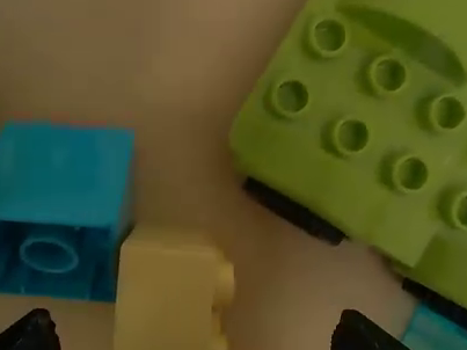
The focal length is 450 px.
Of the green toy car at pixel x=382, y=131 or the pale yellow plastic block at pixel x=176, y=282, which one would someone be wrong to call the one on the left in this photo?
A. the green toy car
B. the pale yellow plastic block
A
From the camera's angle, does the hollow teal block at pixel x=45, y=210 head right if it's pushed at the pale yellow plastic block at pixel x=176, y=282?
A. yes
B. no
A
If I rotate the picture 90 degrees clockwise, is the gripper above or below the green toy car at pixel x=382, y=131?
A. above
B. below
A
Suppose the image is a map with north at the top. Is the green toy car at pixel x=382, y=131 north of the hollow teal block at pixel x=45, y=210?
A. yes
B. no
A
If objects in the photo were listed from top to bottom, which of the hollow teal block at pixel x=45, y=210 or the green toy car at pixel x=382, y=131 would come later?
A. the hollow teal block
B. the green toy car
A
